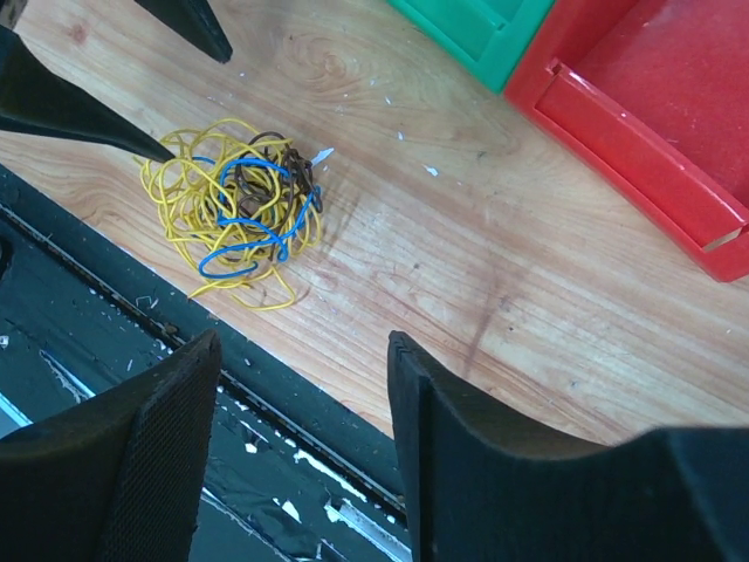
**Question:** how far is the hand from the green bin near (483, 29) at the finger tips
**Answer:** 6.3 inches.

